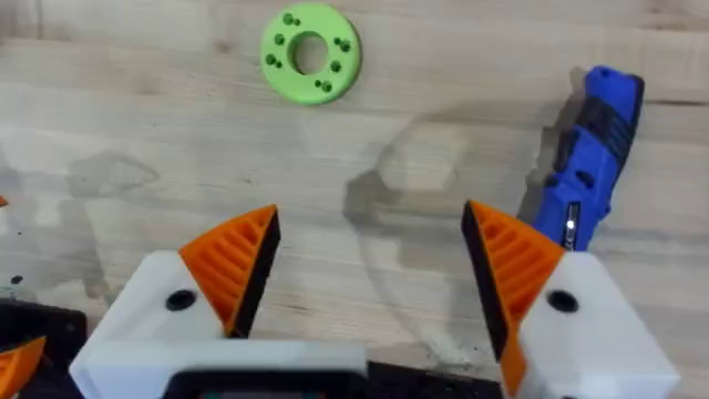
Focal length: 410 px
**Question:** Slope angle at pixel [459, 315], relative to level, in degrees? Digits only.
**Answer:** 0

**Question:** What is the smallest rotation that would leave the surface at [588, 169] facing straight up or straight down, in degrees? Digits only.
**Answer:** 11

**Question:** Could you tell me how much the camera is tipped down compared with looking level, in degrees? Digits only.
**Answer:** 78

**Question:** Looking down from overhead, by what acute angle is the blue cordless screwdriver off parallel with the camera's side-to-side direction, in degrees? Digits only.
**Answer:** 73

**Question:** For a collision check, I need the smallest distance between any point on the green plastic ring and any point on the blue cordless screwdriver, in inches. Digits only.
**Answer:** 7

